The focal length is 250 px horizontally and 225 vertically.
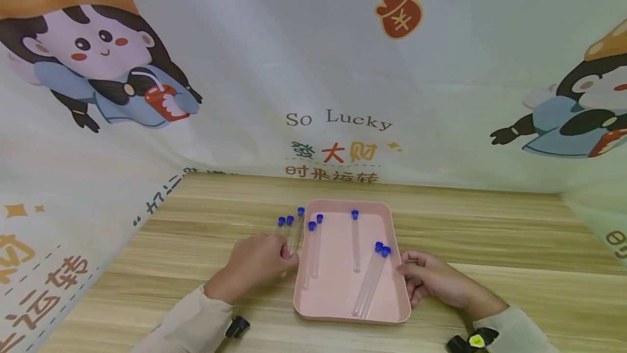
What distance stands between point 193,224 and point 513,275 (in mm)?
660

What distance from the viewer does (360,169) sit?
636 mm

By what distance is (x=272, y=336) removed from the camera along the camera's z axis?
39.7cm

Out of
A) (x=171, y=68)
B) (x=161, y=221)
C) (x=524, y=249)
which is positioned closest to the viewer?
(x=171, y=68)

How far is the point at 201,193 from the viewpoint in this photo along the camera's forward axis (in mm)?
650

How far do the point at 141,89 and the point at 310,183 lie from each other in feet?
1.385

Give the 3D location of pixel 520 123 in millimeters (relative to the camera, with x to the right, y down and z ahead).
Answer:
(347, -100, 440)

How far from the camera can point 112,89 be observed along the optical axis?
0.438 m

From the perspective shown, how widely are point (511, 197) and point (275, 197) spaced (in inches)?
22.44

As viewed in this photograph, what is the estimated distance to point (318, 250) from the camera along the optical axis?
1.720ft

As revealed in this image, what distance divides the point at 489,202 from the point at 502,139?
20.3 cm

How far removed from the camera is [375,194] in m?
0.638

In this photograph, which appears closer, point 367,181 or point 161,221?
point 161,221

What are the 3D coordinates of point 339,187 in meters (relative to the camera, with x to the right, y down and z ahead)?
(0.048, 0.036, 0.666)

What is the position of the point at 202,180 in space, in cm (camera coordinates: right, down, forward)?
(-32.7, 1.5, 69.5)

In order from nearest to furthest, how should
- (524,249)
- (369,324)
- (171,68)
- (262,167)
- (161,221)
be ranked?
(369,324) < (171,68) < (524,249) < (161,221) < (262,167)

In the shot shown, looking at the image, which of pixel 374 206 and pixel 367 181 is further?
pixel 367 181

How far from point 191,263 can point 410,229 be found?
46.2 centimetres

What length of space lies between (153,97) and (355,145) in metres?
0.420

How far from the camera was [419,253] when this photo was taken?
461 mm

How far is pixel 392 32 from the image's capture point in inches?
13.30

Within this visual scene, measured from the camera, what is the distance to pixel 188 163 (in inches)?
27.00
